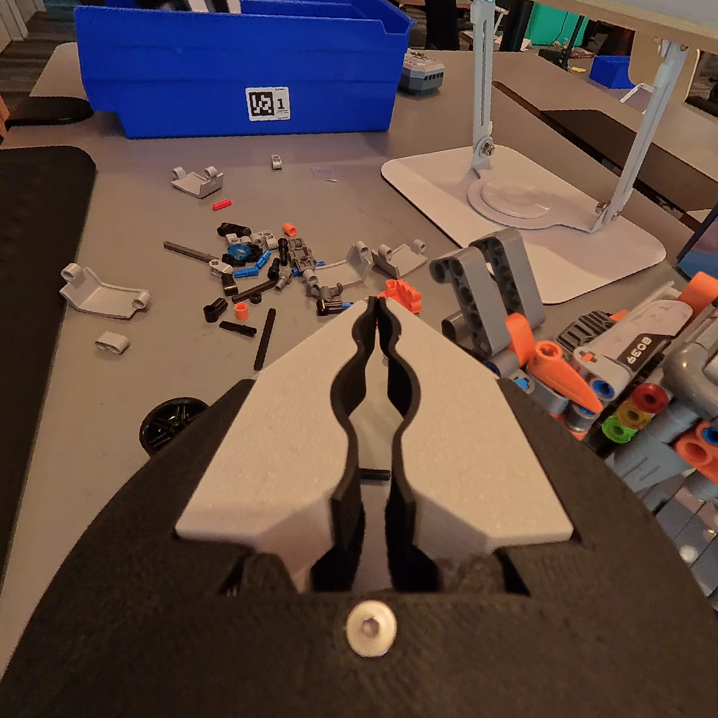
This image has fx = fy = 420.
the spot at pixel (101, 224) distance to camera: 31 centimeters
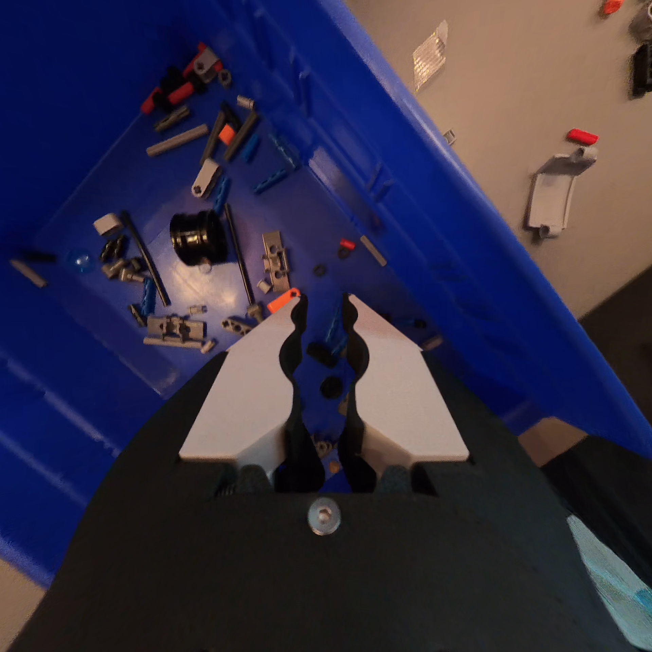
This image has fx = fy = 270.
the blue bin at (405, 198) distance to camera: 10 centimeters
